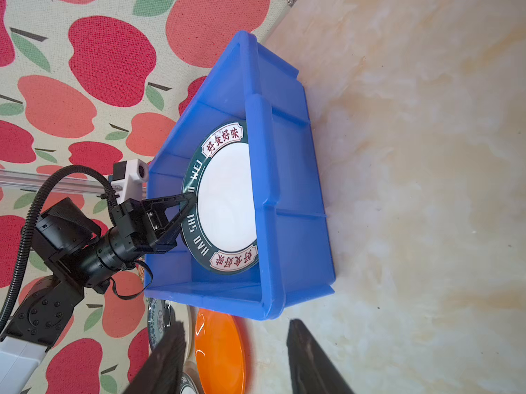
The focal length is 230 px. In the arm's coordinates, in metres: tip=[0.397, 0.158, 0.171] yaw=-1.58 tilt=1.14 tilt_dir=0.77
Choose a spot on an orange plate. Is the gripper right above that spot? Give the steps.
Orange plate: at (221, 356)
Where the gripper would land: (404, 298)
Offset right in the picture ≈ -0.271 m
Offset up in the picture ≈ -0.111 m
Picture right, in the arm's axes = (cos(yaw), sin(yaw)) = (cos(-1.58), sin(-1.58)) = (-0.009, -1.000)
Picture up, in the arm's axes = (-sin(yaw), cos(yaw)) = (1.000, -0.009)
Move = offset right · picture right + offset up · picture up = -0.271 · (-0.009, -1.000) + (-0.111) · (1.000, -0.009) = (-0.109, 0.272) m
Target = tip + move = (0.397, 0.158) + (-0.109, 0.272) = (0.288, 0.430) m
Length of the move = √((-0.109)² + 0.272²) = 0.293 m
Lined up (within 0.02 m)? 0.293 ≥ 0.02, so no
